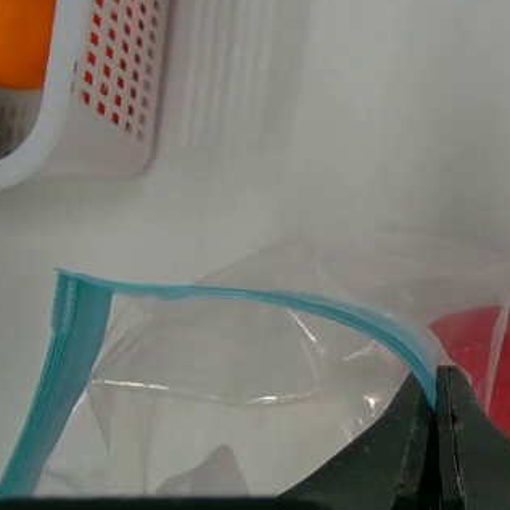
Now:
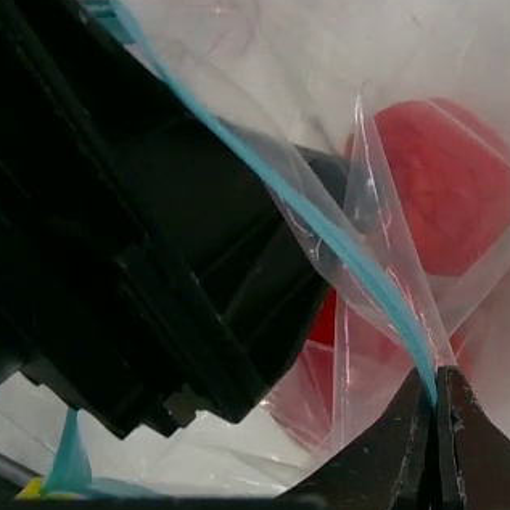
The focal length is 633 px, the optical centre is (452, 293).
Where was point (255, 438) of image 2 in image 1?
out of view
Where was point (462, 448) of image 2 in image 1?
on the gripper
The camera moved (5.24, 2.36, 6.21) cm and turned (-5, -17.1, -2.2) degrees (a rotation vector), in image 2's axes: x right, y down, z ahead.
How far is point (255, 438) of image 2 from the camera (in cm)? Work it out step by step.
Match in image 1: out of view, so can't triangulate
Depth by eye: about 33.0 cm
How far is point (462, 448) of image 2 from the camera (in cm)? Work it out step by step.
Match in image 1: it moves with the camera, so can't triangulate
Depth by eye: about 9.5 cm
